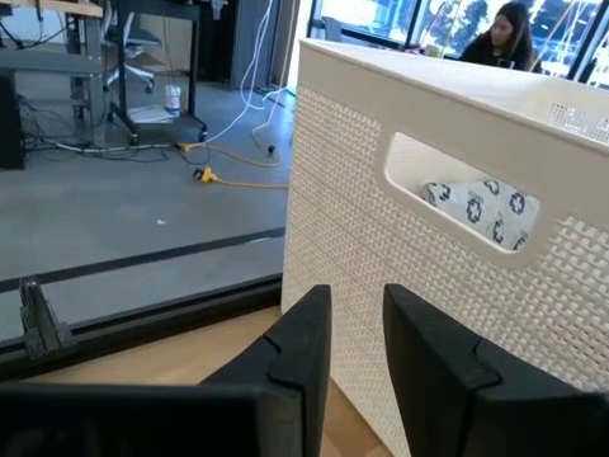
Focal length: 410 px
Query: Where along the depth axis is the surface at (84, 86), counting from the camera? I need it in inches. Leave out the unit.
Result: 102
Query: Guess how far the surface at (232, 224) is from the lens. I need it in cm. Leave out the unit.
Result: 202
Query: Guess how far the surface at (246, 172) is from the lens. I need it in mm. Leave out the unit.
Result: 2569
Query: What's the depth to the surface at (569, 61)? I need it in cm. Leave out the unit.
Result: 293
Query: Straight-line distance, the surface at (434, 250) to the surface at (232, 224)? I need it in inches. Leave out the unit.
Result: 74
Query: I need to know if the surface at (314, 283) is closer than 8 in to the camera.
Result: no
